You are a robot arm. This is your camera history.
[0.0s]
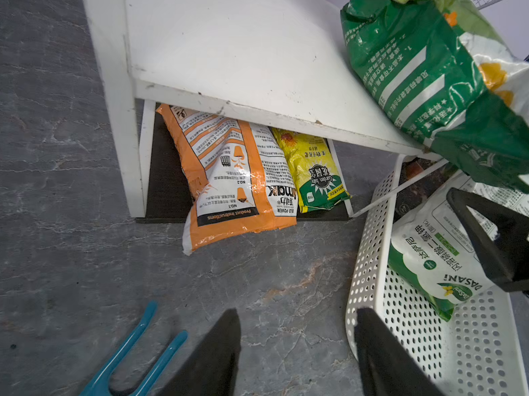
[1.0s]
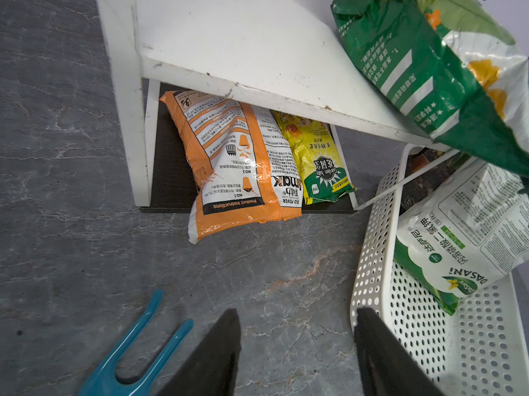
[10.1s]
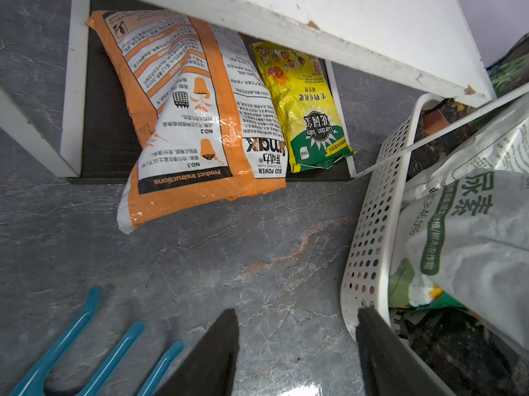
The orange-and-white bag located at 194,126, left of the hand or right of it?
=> Left
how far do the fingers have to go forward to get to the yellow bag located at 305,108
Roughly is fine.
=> 214 mm
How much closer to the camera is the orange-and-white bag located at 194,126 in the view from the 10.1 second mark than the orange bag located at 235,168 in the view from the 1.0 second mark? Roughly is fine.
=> 58 mm
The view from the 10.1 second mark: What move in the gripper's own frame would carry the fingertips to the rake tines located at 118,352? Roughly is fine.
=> 125 mm to the left, 79 mm down, 33 mm forward
